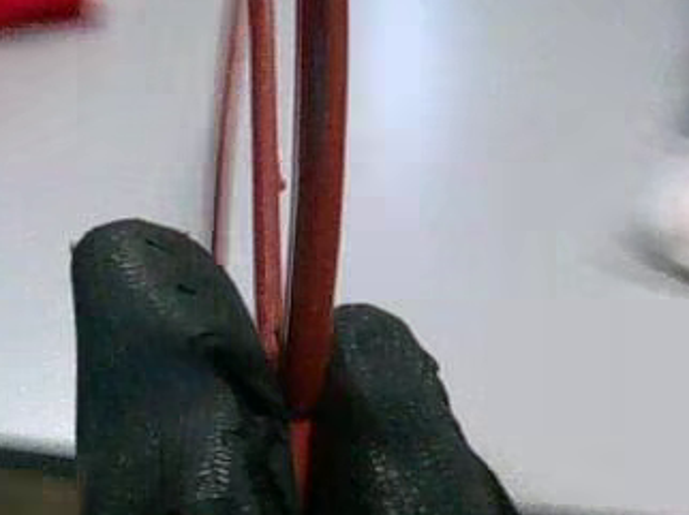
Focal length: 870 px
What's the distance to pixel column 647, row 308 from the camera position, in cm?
28.7
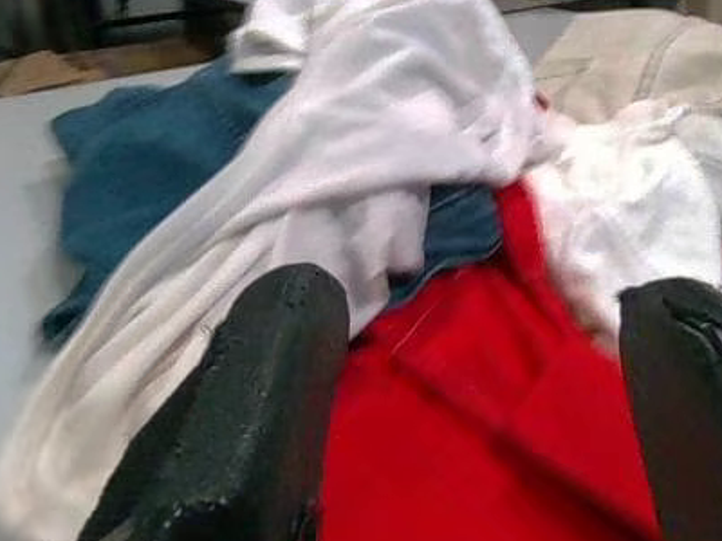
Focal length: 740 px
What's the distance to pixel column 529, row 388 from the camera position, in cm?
26.9
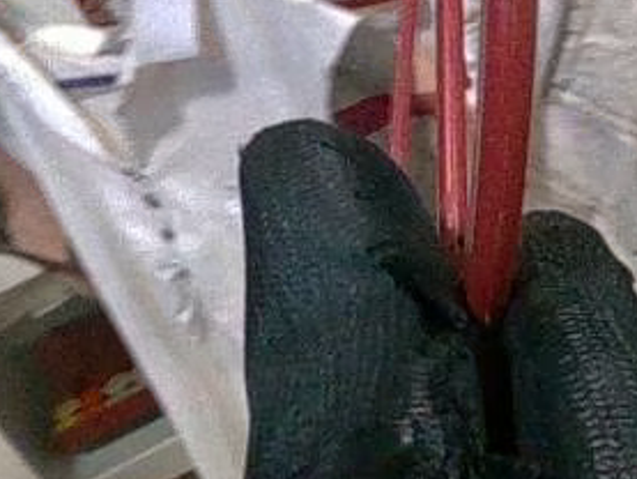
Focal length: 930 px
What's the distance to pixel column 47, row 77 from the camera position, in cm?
56.0
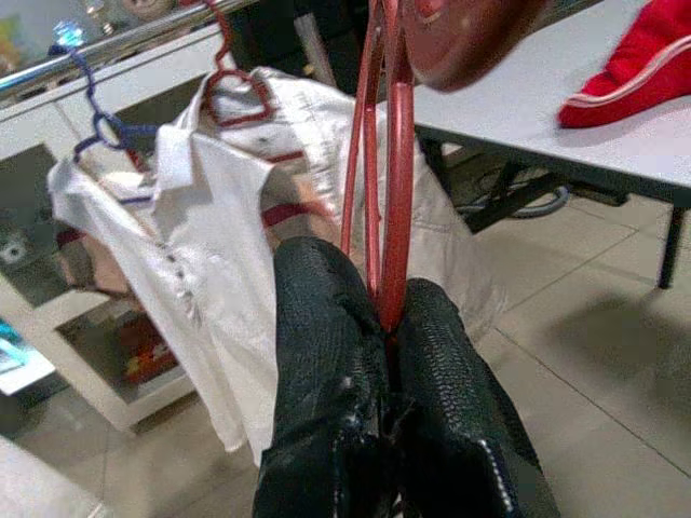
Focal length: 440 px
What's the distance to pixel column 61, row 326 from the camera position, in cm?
104.5
